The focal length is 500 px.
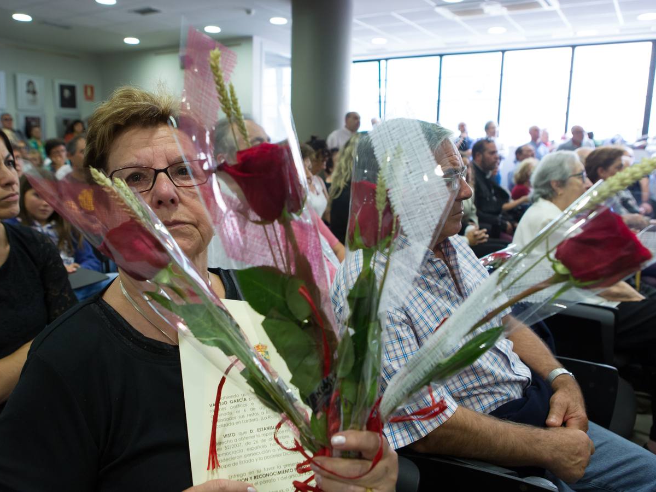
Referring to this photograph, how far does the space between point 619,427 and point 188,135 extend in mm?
2029

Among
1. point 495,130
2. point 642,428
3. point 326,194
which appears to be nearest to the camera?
point 642,428

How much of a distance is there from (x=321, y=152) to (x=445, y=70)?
6922 millimetres

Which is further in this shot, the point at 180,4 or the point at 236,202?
the point at 180,4

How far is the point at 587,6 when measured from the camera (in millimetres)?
7170

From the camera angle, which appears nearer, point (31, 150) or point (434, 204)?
point (434, 204)

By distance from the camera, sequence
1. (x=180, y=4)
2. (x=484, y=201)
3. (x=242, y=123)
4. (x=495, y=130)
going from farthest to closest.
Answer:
1. (x=495, y=130)
2. (x=180, y=4)
3. (x=484, y=201)
4. (x=242, y=123)

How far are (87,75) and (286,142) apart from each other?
1311 cm

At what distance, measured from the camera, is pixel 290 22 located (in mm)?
8355

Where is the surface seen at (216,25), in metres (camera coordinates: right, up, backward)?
(-1.91, 3.78, -8.60)

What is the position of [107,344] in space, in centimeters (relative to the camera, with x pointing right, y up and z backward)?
(-39, -18, -89)

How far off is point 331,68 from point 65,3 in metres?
3.92

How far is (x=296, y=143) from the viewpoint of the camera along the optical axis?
0.60 metres

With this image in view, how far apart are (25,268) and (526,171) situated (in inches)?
189

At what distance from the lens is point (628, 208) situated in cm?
60

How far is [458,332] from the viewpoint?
22.8 inches

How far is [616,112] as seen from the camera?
9.67 metres

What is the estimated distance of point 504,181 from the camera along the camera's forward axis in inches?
400

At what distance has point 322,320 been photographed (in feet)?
1.95

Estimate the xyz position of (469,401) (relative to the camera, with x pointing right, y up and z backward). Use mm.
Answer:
(378, -415, -1352)

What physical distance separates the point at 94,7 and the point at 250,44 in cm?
306

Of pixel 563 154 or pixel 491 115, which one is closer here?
pixel 563 154

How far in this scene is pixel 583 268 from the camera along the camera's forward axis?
21.1 inches
